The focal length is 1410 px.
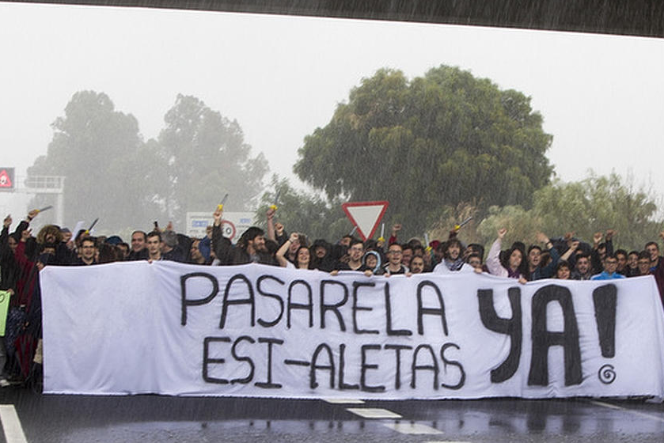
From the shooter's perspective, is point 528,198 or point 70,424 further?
point 528,198

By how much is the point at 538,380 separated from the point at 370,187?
60336 millimetres

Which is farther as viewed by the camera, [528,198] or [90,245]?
[528,198]

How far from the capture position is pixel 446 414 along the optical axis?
12.4 m

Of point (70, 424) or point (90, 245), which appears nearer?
point (70, 424)

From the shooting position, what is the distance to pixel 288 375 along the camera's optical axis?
545 inches

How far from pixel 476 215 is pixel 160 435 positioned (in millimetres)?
62756

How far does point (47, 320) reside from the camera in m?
14.1

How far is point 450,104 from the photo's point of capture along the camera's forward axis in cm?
7247

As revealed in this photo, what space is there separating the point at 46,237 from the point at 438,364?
14.4 feet

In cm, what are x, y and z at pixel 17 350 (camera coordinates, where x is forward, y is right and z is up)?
(1474, -325, -133)

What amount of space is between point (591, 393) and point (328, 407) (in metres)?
2.91

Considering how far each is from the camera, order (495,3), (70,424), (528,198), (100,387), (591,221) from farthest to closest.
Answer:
(528,198) > (591,221) > (495,3) > (100,387) > (70,424)

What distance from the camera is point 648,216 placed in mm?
47136

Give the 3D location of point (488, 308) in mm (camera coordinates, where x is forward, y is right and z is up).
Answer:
(14399, 1604, -895)

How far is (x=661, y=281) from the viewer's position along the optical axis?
1540cm

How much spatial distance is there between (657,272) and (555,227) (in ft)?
137

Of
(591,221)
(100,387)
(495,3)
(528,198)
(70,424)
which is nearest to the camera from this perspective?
(70,424)

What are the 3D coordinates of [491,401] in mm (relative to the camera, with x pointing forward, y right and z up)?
(13796, 1563, -1769)

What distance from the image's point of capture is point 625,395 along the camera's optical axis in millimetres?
14043

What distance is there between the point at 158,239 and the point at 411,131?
2278 inches

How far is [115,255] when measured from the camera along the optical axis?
16144mm

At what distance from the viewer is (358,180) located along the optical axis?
75.2 metres
